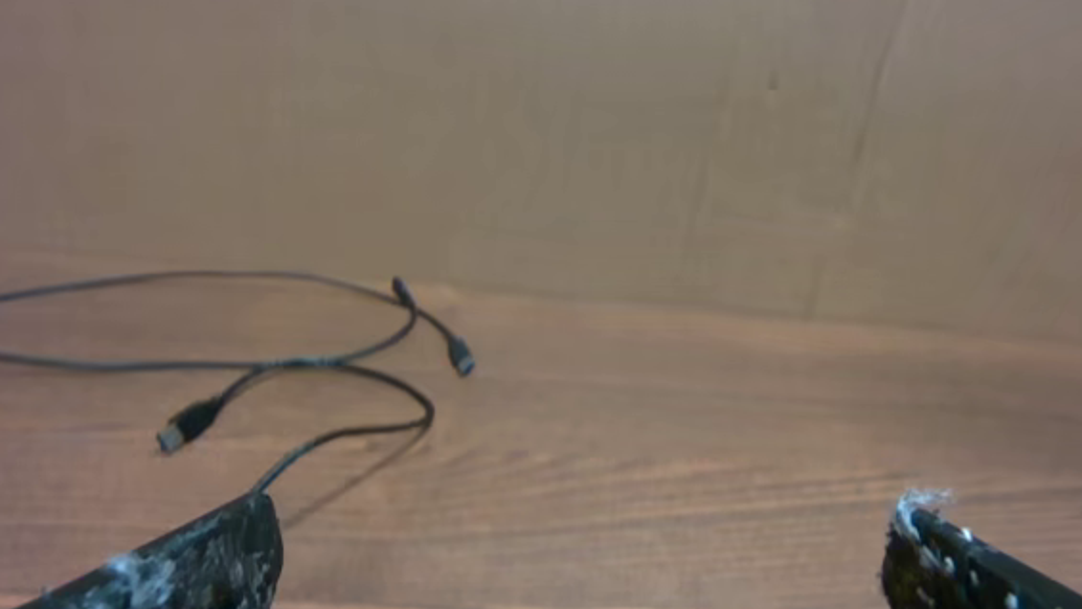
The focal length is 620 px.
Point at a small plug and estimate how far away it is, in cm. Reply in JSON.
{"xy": [192, 420], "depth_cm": 37.8}
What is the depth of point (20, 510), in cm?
31.3
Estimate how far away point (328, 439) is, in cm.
39.1
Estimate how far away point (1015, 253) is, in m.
0.659
